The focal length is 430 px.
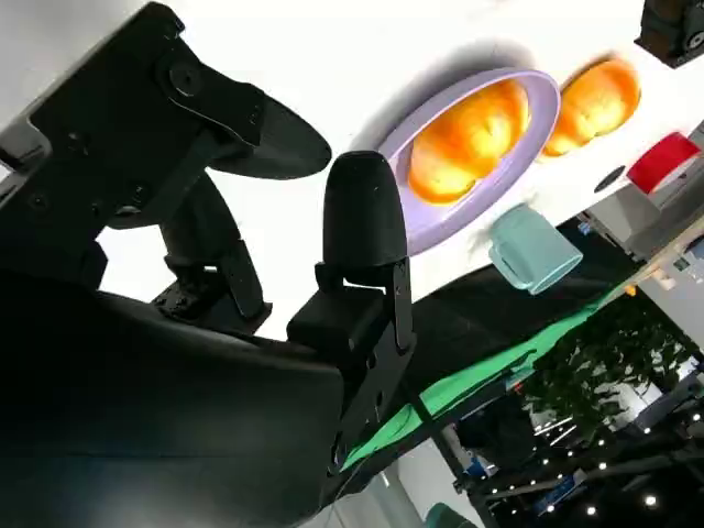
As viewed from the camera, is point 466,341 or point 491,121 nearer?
point 491,121

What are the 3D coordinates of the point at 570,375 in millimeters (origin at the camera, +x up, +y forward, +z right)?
(-960, 3824, 1944)

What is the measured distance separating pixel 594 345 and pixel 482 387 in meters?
2.974

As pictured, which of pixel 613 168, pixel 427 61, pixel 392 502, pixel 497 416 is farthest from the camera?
pixel 497 416

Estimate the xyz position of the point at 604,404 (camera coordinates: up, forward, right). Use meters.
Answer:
(-1.229, 3.853, 2.272)

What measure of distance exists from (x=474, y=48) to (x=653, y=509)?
5049mm

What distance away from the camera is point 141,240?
24.6 centimetres

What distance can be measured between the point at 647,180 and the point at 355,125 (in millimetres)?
642

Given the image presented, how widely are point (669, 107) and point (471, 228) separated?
32.3cm

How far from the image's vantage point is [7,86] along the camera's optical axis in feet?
0.504

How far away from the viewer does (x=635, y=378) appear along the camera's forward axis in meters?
3.788

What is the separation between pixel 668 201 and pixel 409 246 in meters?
1.889

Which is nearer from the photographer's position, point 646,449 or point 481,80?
point 481,80

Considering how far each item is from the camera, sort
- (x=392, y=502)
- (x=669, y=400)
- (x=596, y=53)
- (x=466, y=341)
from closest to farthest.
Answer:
(x=596, y=53) < (x=466, y=341) < (x=392, y=502) < (x=669, y=400)

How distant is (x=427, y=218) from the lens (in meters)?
0.401

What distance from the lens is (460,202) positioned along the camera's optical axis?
1.363 ft

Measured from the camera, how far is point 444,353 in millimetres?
928

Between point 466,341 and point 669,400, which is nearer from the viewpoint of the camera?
point 466,341

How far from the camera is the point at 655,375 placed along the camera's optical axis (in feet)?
12.470

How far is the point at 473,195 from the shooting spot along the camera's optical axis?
1.359 ft

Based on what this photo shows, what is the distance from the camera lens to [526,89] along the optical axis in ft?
1.016

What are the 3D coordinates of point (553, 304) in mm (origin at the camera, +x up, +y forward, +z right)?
(-86, 1030, 483)

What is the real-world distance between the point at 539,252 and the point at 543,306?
0.564m
